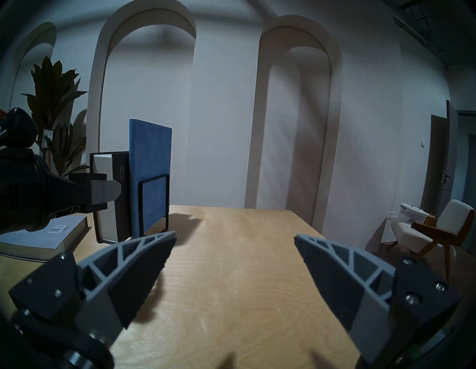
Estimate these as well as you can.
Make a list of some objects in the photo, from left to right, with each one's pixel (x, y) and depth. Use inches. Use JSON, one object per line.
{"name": "black and white book", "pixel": [112, 224], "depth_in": 10.9}
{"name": "blue book", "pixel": [150, 150], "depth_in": 13.1}

